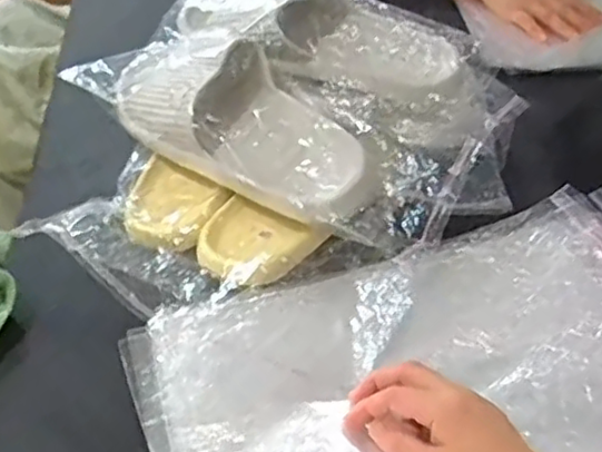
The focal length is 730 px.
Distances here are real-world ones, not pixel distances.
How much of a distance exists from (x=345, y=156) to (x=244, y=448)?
25.0 cm

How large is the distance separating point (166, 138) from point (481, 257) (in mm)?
292

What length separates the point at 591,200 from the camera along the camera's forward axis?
0.59 m

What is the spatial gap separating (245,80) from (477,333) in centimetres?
29.1

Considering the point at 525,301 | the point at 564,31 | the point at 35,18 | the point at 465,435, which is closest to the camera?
the point at 465,435

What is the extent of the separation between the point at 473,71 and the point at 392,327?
0.28 meters

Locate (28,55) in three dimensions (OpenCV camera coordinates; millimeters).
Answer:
(-465, -291, 1255)

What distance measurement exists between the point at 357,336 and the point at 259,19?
0.31m

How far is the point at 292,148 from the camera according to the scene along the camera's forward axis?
61.0 centimetres

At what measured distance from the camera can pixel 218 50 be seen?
0.63m

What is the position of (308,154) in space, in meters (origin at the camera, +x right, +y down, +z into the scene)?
(0.006, -0.060, 0.604)

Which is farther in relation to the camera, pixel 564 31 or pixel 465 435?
pixel 564 31

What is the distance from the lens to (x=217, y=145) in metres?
0.61

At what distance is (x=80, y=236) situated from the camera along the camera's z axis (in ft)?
1.77

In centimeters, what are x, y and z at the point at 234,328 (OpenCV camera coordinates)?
(-4.8, 7.5, 53.0)

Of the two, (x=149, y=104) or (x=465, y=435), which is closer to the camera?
(x=465, y=435)

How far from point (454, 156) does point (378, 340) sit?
0.614 feet

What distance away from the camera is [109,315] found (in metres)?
0.53

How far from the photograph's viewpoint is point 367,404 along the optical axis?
479mm

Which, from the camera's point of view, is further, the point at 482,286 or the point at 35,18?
the point at 35,18

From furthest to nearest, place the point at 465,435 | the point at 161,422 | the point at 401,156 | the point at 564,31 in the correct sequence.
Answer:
the point at 564,31 → the point at 401,156 → the point at 161,422 → the point at 465,435

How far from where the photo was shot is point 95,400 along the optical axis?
1.630 ft

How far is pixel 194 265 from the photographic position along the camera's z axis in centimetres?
58.7
